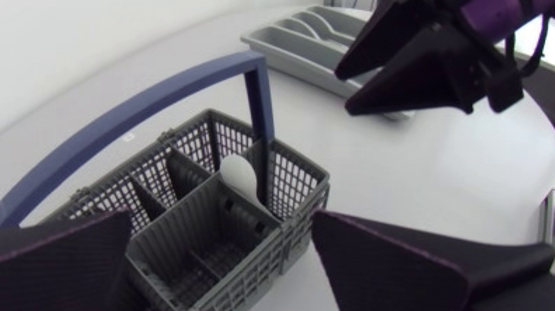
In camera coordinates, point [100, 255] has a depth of 76 mm.
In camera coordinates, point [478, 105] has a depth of 556 mm.
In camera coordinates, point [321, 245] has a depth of 107 mm.
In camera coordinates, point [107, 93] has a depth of 559 mm.
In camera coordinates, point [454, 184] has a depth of 411 mm.
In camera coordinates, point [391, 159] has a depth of 445 mm.
